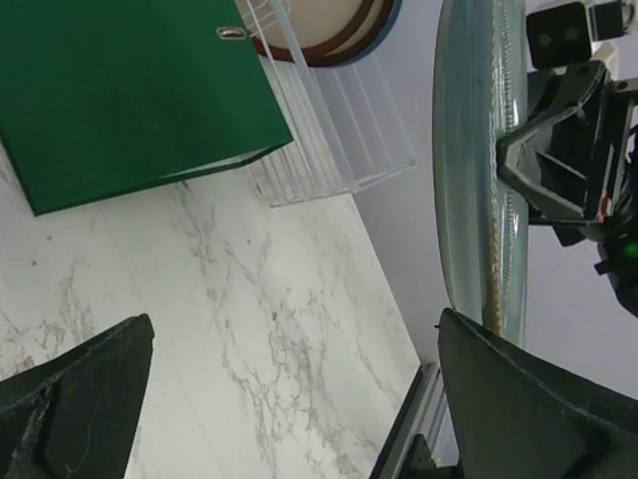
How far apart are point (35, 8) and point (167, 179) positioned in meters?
0.155

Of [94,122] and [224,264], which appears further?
[224,264]

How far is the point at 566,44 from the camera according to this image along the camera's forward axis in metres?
0.369

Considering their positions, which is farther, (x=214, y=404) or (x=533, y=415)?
(x=214, y=404)

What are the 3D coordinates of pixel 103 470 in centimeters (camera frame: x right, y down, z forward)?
(-4.6, 5.0, 10.9)

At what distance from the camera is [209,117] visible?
1.537 ft

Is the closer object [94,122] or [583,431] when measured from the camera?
[583,431]

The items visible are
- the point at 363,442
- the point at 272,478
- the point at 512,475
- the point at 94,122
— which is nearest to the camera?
the point at 512,475

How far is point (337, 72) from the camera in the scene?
895 millimetres

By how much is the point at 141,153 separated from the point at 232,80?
0.450ft

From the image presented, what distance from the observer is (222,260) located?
19.68 inches

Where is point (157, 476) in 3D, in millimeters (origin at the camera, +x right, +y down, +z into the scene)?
(-112, 165, 351)

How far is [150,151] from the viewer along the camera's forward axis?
415 mm

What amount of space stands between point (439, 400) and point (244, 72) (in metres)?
0.629

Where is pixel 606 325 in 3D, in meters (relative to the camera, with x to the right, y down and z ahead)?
(0.447, 0.135, 0.823)

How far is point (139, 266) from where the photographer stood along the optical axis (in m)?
0.404

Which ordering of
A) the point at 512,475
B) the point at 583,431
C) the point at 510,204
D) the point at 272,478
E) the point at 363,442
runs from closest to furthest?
1. the point at 583,431
2. the point at 512,475
3. the point at 510,204
4. the point at 272,478
5. the point at 363,442

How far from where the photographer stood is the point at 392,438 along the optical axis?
2.283ft

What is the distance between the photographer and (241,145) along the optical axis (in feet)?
1.610

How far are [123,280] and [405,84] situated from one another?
622 millimetres

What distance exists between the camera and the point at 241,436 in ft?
1.443

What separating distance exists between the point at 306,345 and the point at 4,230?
1.131 feet
